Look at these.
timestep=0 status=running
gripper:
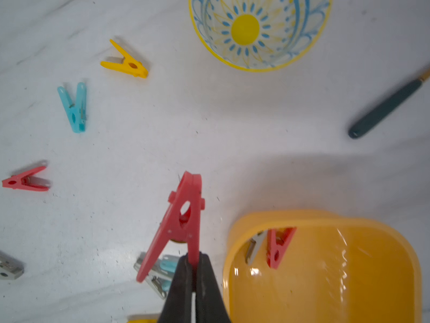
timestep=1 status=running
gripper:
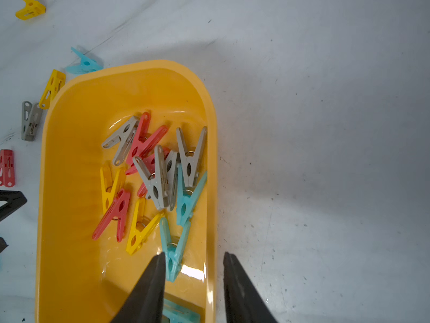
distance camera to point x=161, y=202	161 millimetres
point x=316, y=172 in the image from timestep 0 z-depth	229 millimetres
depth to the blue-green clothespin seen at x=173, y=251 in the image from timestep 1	174 millimetres
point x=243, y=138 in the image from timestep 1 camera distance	176 millimetres
